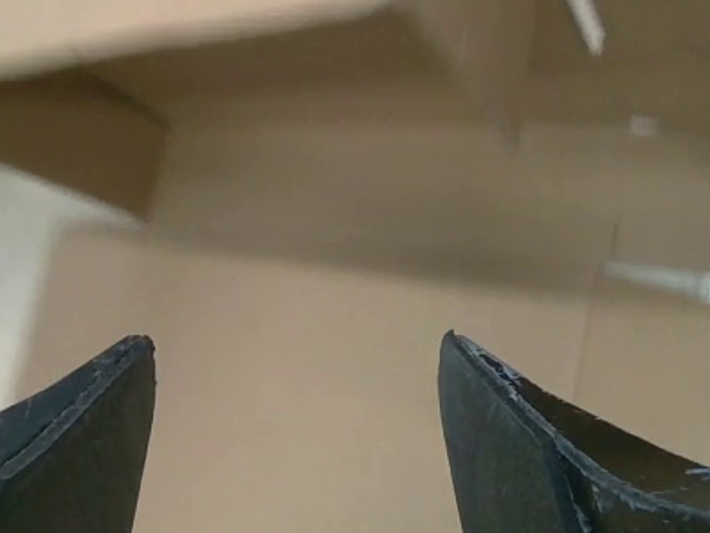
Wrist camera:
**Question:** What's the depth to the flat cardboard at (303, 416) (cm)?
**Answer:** 32.5

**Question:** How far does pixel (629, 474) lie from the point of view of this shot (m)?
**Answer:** 0.079

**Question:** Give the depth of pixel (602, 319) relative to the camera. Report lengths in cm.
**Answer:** 27.7

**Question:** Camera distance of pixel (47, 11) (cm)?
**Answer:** 17.6

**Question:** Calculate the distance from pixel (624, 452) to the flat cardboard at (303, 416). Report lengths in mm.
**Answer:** 249

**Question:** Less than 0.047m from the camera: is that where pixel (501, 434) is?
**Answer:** no

